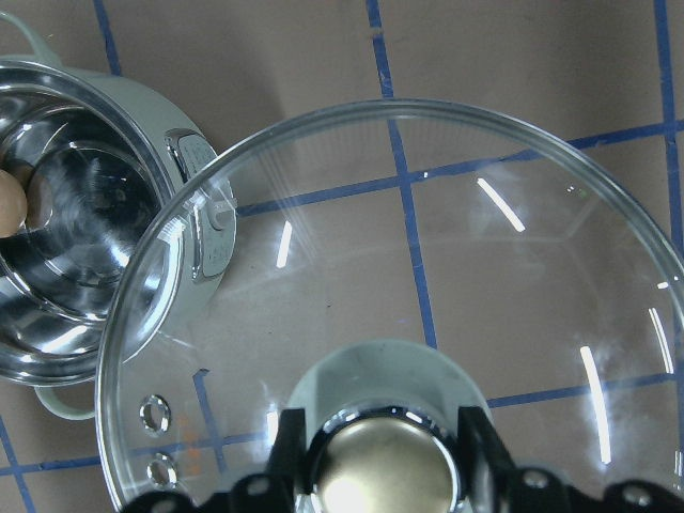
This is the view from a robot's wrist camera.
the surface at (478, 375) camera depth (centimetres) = 49.4
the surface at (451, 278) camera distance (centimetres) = 47.4
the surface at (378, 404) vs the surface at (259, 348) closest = surface at (378, 404)
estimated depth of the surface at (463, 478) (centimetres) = 13.4
